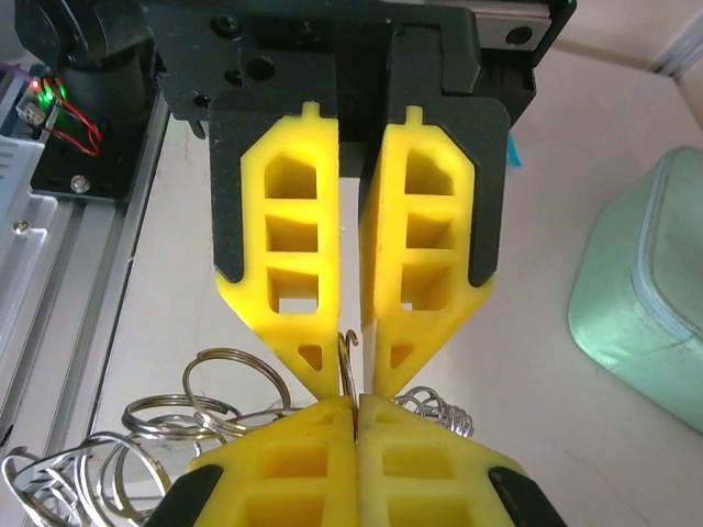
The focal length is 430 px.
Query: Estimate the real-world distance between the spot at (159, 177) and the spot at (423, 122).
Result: 32.8 cm
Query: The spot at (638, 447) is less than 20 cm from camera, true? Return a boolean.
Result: false
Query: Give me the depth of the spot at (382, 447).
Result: 7.0 cm
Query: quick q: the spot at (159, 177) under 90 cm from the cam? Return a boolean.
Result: true
